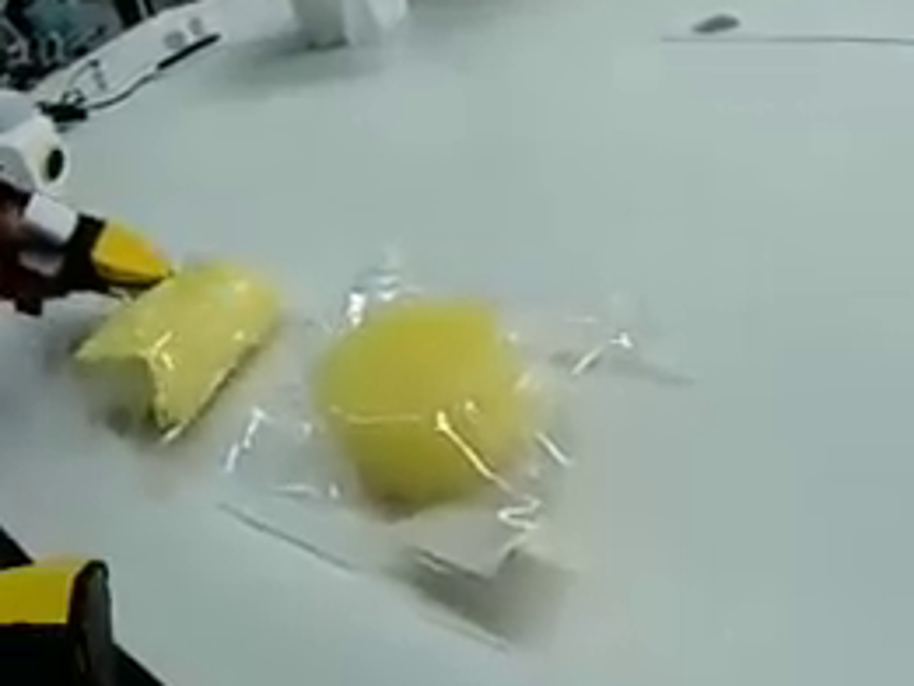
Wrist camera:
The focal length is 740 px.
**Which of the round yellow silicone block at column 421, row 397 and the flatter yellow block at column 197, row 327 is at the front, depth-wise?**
The round yellow silicone block.

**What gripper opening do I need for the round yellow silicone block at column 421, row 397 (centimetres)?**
7.4 centimetres.

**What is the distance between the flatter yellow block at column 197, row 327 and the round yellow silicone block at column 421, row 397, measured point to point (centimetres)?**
15.5 centimetres.

